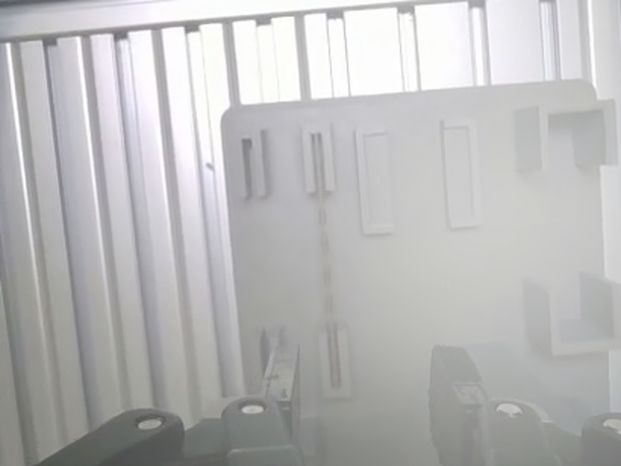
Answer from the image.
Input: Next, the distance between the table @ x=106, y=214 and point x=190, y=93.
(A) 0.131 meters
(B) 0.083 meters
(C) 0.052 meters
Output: B
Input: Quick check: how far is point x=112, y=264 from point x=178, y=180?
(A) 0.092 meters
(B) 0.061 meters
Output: B
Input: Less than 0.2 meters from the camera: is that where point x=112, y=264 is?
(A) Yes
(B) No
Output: B
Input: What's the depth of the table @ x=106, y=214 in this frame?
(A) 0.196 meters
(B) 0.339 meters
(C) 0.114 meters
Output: B
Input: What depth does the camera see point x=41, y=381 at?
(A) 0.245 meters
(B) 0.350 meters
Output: B
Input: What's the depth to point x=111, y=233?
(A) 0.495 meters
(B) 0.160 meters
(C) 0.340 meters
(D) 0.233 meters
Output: C
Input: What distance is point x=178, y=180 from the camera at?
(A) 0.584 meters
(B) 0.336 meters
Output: B
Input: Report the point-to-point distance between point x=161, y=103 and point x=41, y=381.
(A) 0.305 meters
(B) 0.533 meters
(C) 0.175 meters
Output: C
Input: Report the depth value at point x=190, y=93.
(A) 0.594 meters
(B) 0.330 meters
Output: B
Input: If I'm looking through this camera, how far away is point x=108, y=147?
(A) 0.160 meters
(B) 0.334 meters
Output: B
